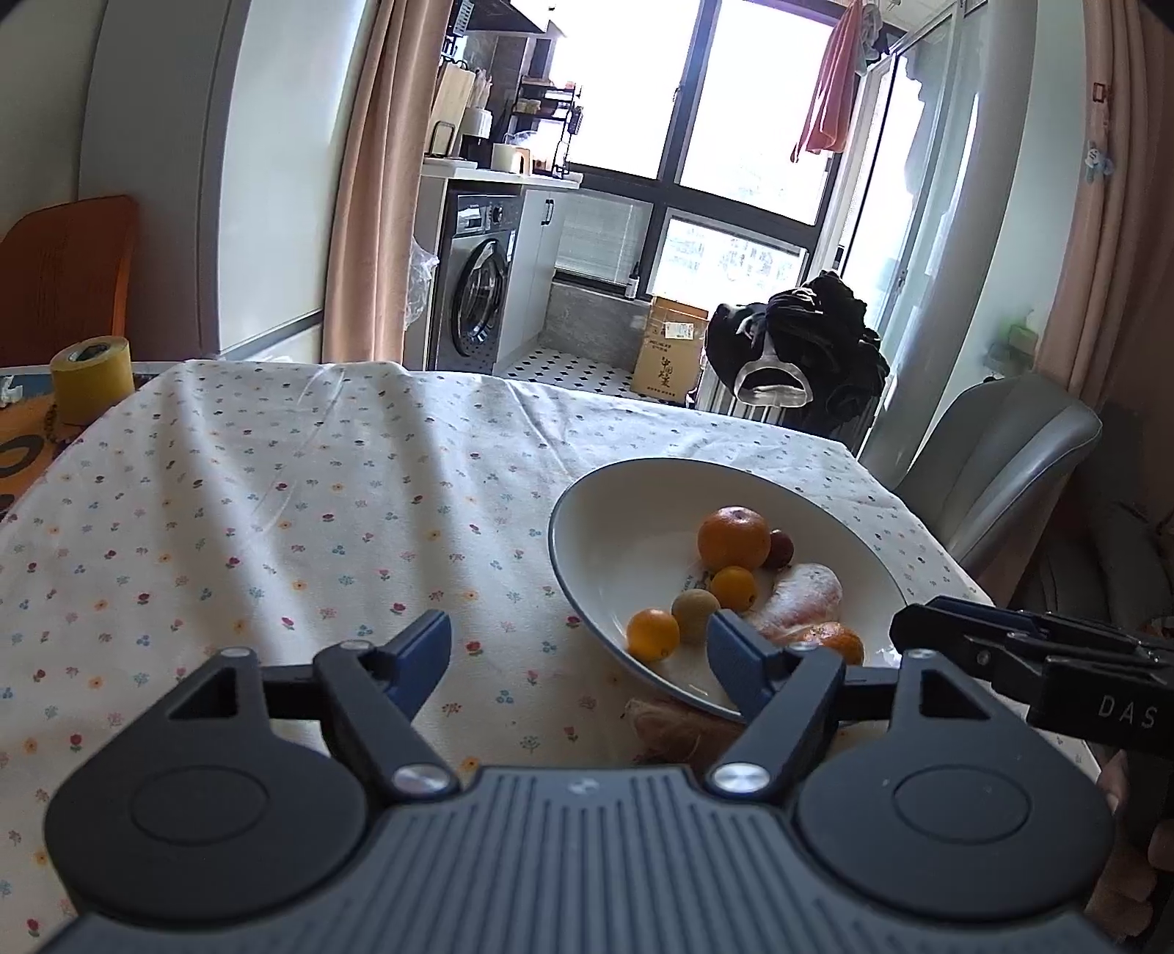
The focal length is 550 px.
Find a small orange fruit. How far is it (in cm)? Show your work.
Pixel: (652, 632)
Edges: (625, 636), (679, 636)
Size in pixels = 679 - 625 = 54 px
Physical size ≈ 2.5 cm
Distance from the camera = focal length × physical size / size in pixels = 550 × 2.5 / 54 = 25.5 cm
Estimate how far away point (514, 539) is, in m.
0.316
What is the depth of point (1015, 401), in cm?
91.7
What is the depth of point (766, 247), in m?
2.496
